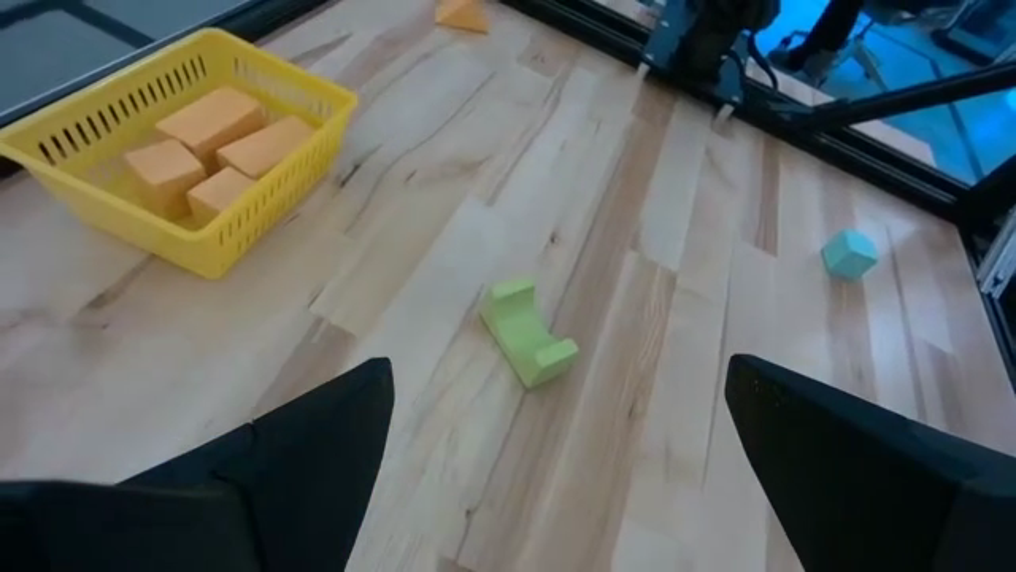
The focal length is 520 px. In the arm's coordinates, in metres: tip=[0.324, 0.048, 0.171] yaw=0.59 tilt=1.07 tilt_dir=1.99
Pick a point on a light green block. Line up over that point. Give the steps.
Light green block: pixel (542, 356)
Spot straight below the gripper: (422, 564)
Error right in the picture ~ 0.051 m
Error up in the picture ~ 0.105 m
Picture right, in the arm's axes = (cos(yaw), sin(yaw)) = (cos(0.59), sin(0.59)) = (0.831, 0.556)
Picture up, in the arm's axes = (-sin(yaw), cos(yaw)) = (-0.556, 0.831)
Move = error right * picture right + error up * picture up = 0.051 * (0.831, 0.556) + 0.105 * (-0.556, 0.831) = (-0.016, 0.116) m
Goal = tip + move = (0.324, 0.048) + (-0.016, 0.116) = (0.308, 0.164) m
Length of the move = sqrt((-0.016)**2 + 0.116**2) = 0.117 m
Lined up before the move (within 0.02 m)? 0.117 >= 0.02, so no
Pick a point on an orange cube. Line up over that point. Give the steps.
Orange cube: pixel (167, 169)
Spot straight below the gripper: (422, 564)
Error right in the picture ~ -0.177 m
Error up in the picture ~ 0.187 m
Picture right, in the arm's axes = (cos(yaw), sin(yaw)) = (cos(0.59), sin(0.59)) = (0.831, 0.556)
Picture up, in the arm's axes = (-sin(yaw), cos(yaw)) = (-0.556, 0.831)
Move = error right * picture right + error up * picture up = -0.177 * (0.831, 0.556) + 0.187 * (-0.556, 0.831) = (-0.251, 0.057) m
Goal = tip + move = (0.324, 0.048) + (-0.251, 0.057) = (0.073, 0.105) m
Length of the move = sqrt((-0.251)**2 + 0.057**2) = 0.257 m
Lined up before the move (within 0.02 m)? 0.257 >= 0.02, so no
